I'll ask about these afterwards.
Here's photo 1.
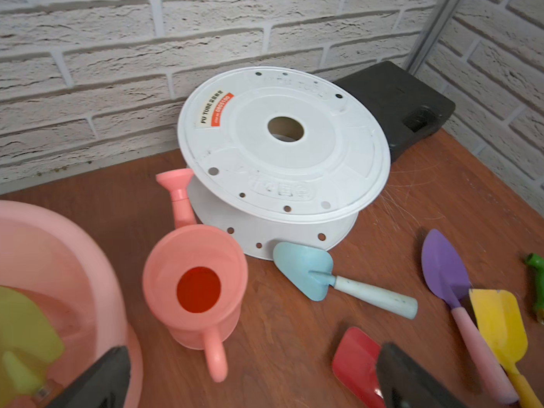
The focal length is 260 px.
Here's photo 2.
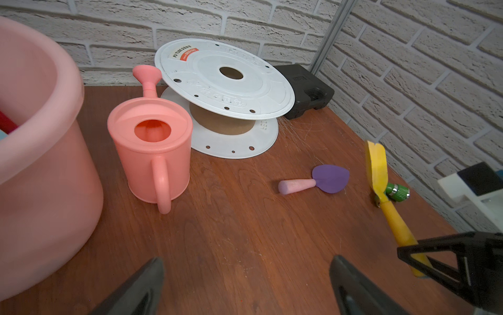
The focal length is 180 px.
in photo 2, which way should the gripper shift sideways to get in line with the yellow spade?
Right
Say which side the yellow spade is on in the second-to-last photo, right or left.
Left
